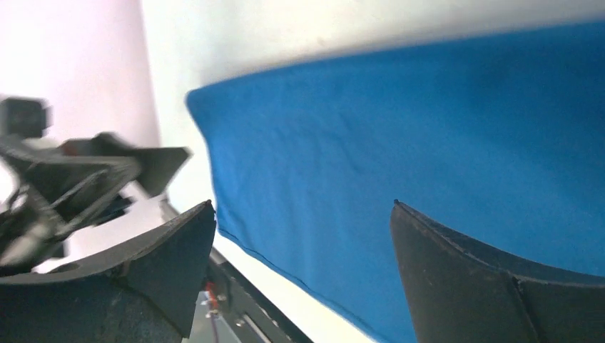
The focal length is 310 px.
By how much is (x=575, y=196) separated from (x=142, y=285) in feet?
0.602

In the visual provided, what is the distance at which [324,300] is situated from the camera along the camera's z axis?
0.311 m

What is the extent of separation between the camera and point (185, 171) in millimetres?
569

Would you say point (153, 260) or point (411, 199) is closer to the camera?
point (153, 260)

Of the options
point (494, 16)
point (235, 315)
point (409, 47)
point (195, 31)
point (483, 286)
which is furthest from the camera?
point (235, 315)

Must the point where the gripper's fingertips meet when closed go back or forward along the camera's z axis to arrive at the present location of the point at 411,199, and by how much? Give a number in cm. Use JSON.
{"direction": "forward", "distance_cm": 6.4}

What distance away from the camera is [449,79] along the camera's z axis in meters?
0.178

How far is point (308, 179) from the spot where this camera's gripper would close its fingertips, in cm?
14.7

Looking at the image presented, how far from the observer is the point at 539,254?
0.160 metres

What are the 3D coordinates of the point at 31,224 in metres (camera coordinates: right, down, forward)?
(-0.274, 0.052, 0.304)

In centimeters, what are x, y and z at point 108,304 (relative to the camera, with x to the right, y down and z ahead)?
(-4.4, 3.0, 6.8)

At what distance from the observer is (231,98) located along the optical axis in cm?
38.5

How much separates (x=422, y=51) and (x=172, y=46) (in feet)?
1.491

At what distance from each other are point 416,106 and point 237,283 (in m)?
0.397

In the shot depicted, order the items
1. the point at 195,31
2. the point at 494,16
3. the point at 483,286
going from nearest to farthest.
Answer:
the point at 483,286 → the point at 494,16 → the point at 195,31

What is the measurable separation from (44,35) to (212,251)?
1.796ft

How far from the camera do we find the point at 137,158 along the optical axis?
0.359 m

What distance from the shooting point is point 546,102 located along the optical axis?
5.74 inches

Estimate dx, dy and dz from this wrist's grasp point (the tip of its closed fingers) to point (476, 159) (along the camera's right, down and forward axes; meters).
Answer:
(0.100, -0.024, 0.025)

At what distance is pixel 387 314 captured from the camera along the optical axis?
25.1cm

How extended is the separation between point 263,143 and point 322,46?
133 millimetres

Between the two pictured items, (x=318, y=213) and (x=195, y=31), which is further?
(x=195, y=31)

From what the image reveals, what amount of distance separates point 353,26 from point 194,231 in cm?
18.4

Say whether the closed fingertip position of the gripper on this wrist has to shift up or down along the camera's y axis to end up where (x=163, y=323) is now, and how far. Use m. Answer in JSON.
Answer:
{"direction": "down", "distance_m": 0.030}

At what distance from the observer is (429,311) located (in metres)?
0.103

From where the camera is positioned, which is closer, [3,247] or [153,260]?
[153,260]

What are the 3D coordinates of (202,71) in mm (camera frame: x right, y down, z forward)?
(-145, -143, 435)
